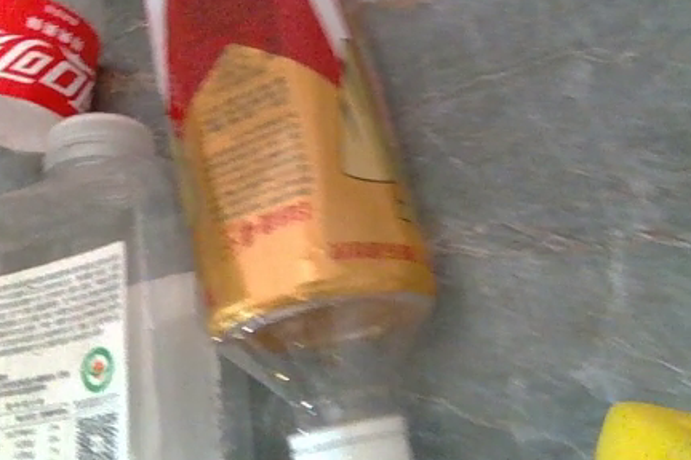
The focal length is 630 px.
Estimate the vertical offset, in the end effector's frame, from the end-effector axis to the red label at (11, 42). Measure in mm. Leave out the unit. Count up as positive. 22
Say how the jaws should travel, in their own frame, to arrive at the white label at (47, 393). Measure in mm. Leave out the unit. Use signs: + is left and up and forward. 72, -60, 71
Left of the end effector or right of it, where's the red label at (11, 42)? left
